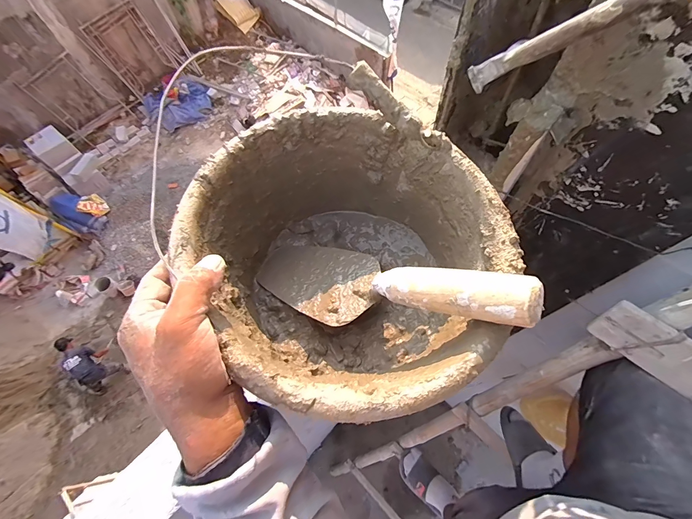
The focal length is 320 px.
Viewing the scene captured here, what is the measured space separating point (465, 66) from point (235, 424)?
47.3cm

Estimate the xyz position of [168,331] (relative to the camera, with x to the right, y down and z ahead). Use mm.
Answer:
(-108, 44, 197)

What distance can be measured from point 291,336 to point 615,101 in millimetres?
443

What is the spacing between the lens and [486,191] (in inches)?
11.14

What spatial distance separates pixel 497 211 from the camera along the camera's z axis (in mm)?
276

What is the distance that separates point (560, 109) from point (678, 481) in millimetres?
485

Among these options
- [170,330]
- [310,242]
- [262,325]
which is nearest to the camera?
[170,330]

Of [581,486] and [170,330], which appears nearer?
[170,330]

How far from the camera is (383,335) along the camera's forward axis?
33.4cm

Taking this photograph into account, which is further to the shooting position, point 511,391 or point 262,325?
point 511,391

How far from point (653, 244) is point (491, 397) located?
464 millimetres

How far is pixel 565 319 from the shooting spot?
0.708m

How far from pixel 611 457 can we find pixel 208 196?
631 mm

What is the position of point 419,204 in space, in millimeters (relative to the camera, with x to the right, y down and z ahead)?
(82, -61, 361)

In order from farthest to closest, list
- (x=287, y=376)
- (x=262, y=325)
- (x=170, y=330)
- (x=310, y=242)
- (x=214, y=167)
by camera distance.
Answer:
(x=310, y=242) → (x=262, y=325) → (x=214, y=167) → (x=287, y=376) → (x=170, y=330)

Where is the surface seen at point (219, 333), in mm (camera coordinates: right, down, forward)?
(-89, 52, 227)

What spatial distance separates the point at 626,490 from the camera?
431mm

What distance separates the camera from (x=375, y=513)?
190.3 cm

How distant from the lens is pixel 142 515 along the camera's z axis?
1.149 feet

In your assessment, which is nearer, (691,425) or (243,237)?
(243,237)

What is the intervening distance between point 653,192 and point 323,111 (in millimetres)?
414

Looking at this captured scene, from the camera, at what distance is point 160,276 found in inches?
9.99

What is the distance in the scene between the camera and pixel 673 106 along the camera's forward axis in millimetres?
333
